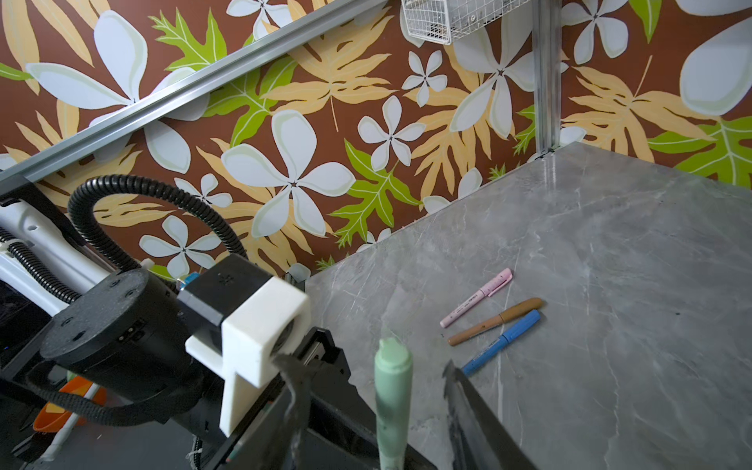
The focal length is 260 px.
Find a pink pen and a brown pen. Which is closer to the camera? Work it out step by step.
Pink pen: at (499, 281), depth: about 41.0 cm
Brown pen: at (531, 304), depth: about 36.5 cm
Comparison: 36.5 < 41.0
Answer: brown pen
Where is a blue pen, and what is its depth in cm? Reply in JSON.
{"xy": [510, 335], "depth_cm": 34.5}
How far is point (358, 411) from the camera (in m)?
0.146
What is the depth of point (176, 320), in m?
0.166
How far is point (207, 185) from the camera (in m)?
0.527
